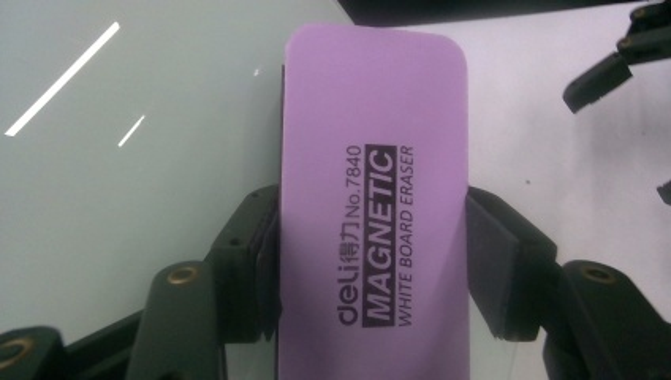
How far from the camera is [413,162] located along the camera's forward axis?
85mm

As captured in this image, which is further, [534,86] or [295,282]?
[534,86]

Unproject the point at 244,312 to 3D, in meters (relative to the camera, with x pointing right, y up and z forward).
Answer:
(-0.018, -0.024, 0.067)

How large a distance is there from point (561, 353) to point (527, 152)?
27.0 centimetres

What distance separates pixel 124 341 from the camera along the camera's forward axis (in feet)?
0.204

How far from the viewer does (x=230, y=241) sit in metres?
0.069

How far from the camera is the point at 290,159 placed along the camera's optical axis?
82mm

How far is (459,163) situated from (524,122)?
10.69 inches

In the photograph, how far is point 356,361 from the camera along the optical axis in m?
0.078

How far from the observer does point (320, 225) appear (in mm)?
80

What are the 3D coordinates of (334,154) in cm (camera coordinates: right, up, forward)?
(0.0, 0.9, 8.3)

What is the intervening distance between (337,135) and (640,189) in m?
0.271

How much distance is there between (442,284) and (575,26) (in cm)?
40.9

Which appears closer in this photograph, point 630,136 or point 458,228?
point 458,228

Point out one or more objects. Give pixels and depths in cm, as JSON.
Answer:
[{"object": "purple magnetic whiteboard eraser", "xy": [372, 214], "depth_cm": 8.1}]

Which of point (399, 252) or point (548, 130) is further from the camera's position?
point (548, 130)

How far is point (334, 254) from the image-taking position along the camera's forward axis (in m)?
0.079

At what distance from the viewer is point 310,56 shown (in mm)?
84
